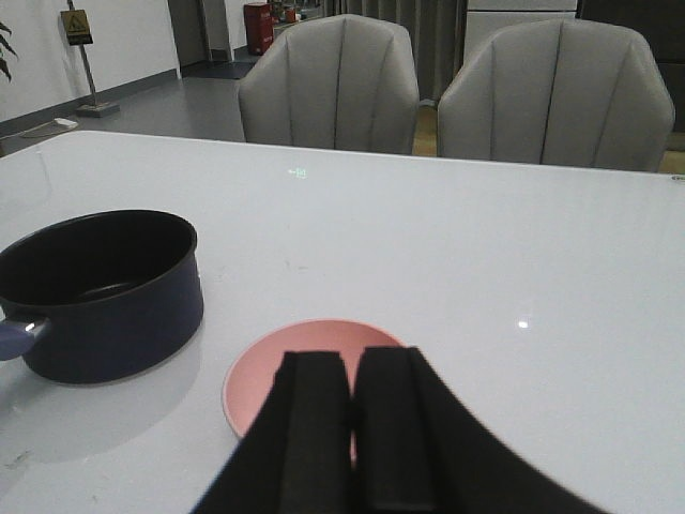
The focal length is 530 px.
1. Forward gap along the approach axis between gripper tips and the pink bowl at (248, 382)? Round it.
0.22 m.
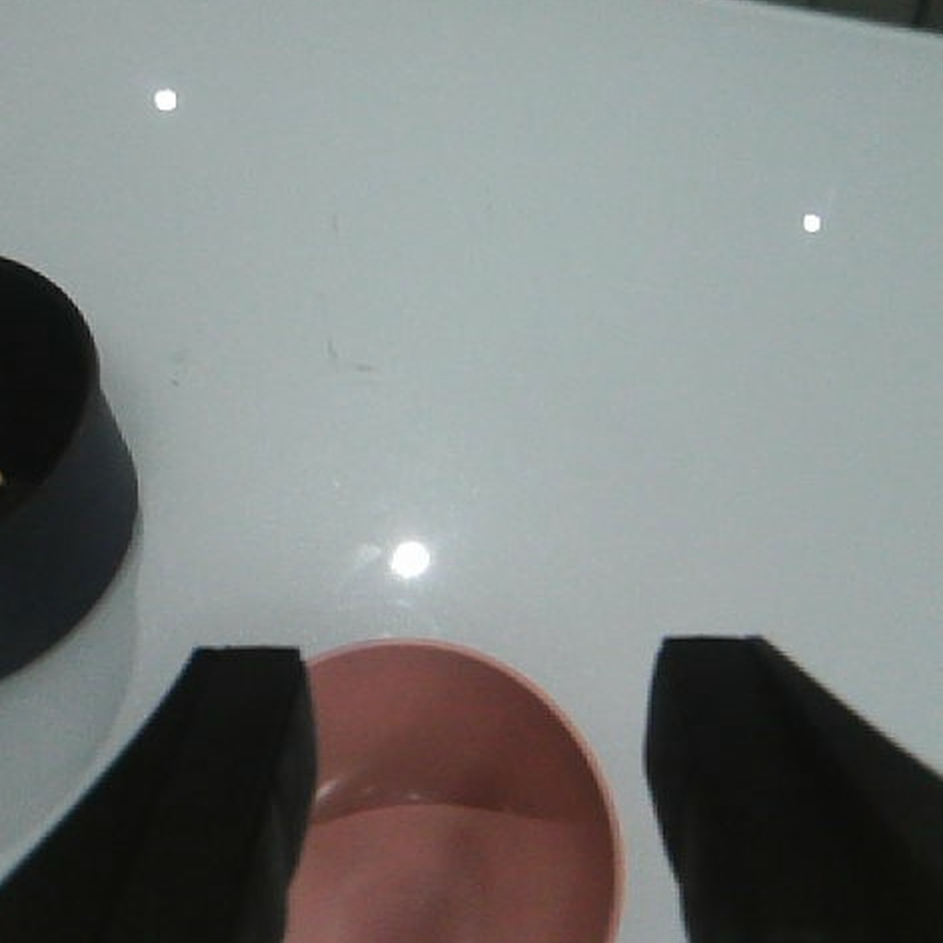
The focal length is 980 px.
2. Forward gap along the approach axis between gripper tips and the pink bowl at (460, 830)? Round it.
0.17 m.
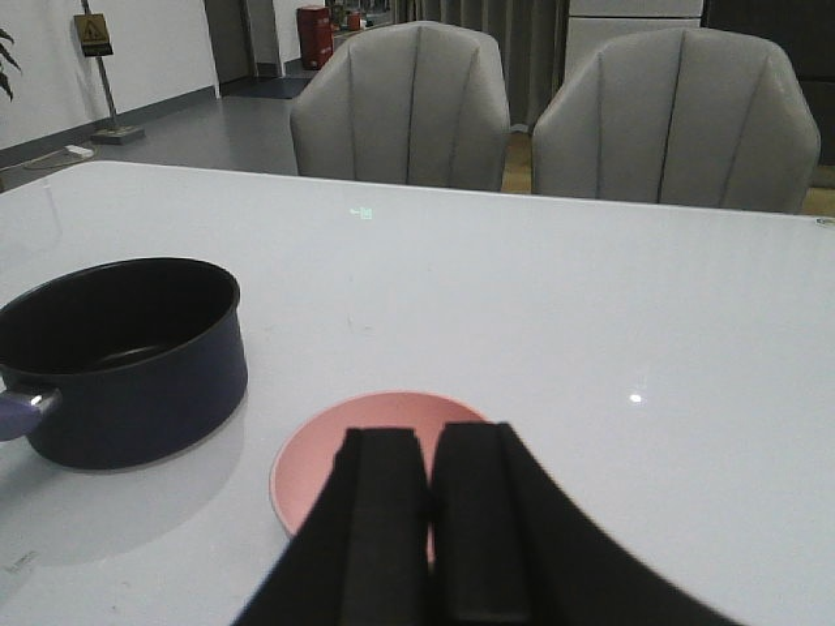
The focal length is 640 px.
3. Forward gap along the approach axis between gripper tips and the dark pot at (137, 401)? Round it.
0.26 m.
